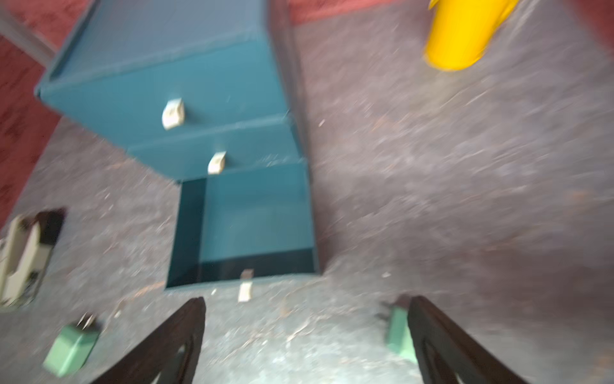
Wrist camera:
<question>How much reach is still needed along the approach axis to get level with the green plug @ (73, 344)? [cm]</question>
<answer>10 cm</answer>
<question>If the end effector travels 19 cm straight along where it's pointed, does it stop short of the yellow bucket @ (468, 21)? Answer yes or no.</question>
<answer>yes</answer>
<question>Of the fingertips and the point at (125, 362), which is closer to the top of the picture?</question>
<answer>the fingertips</answer>
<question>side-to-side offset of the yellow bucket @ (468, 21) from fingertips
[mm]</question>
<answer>right by 236 mm</answer>
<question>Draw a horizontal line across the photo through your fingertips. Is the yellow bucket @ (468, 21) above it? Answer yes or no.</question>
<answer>yes</answer>
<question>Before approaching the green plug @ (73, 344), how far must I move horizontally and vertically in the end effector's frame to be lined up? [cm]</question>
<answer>left by 31 cm, down by 21 cm</answer>
